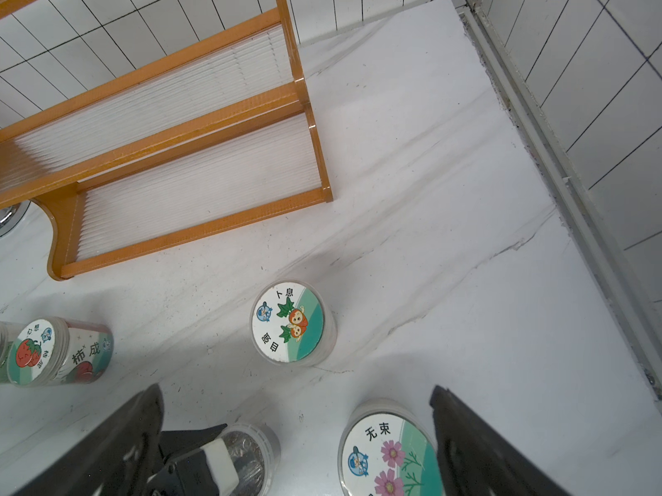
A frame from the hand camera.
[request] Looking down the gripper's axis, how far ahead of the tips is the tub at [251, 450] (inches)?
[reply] Close to 3.8 inches.
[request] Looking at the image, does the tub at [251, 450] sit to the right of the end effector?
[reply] no
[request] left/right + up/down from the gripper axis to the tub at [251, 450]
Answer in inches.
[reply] Move the gripper 1.7 inches left and 7.8 inches down.
